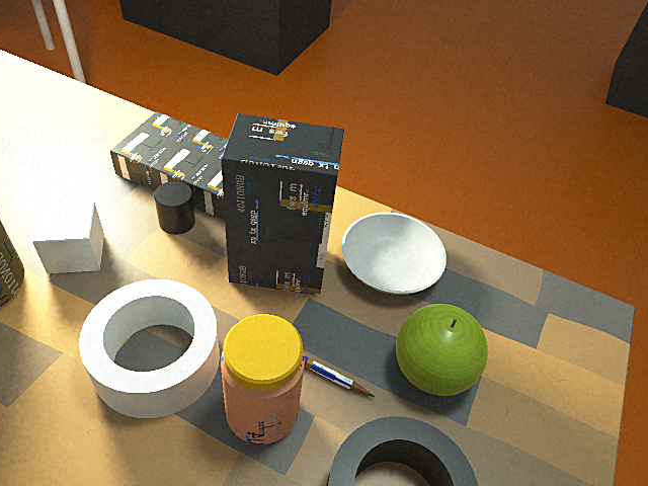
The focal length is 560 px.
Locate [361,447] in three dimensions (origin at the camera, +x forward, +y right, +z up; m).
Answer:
(0.431, 0.029, -0.158)

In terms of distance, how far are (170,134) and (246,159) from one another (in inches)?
9.96

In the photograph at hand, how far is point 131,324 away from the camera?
0.521 meters

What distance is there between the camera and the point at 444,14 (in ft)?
7.915

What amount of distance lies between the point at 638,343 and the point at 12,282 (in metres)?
1.371

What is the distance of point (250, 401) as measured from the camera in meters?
0.408

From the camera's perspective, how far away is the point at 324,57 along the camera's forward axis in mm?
2094

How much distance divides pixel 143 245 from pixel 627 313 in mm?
530

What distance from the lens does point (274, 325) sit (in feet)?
1.382

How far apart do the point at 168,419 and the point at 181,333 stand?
0.086 metres

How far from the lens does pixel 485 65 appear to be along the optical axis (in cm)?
216.6

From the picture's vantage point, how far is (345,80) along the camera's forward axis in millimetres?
2005

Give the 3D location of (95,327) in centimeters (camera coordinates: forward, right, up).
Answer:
(47.9, -19.5, -7.2)

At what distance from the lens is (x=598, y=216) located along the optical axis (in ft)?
5.433

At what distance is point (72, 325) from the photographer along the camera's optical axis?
533mm

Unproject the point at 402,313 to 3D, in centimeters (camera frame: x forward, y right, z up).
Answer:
(57.5, 8.1, -7.3)

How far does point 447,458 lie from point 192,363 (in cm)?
21.7
